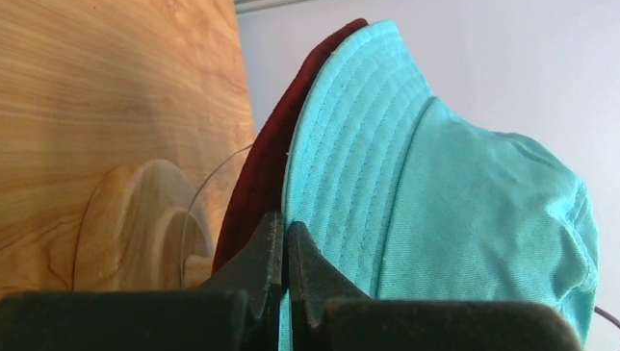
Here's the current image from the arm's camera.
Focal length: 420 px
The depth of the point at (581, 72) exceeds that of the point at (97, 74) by 585 mm.
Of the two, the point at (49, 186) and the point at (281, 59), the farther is the point at (281, 59).
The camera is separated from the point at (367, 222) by 164 mm.
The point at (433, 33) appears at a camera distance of 815 mm.
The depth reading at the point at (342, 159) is 164 mm.
